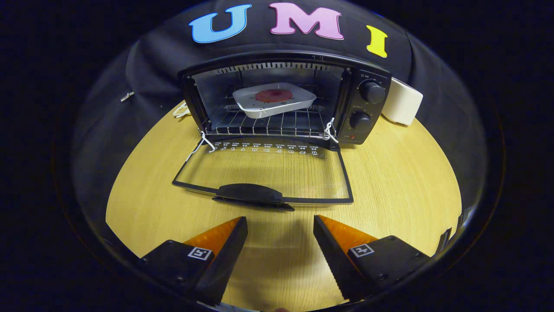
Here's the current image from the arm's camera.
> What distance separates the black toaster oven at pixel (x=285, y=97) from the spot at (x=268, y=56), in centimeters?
11.8 centimeters.
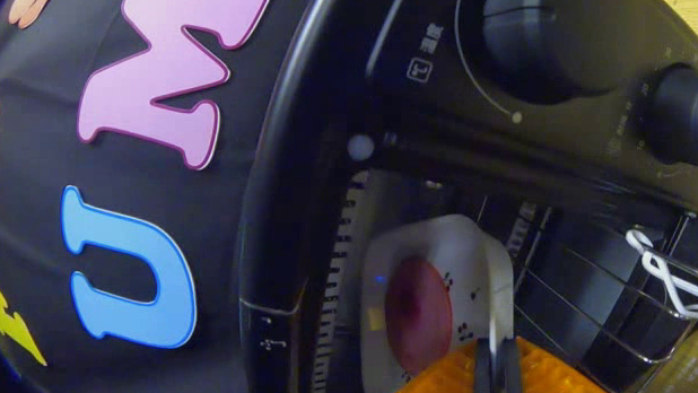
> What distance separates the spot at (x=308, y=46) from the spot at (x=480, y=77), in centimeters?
3.7 centimeters.
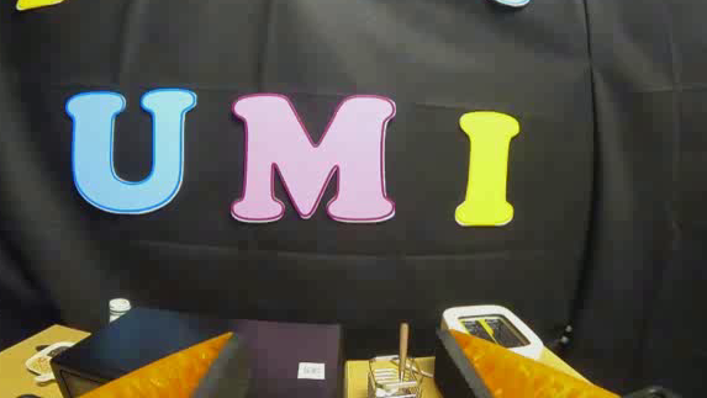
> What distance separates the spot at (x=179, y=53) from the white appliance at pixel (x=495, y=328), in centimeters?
90.1 centimeters.
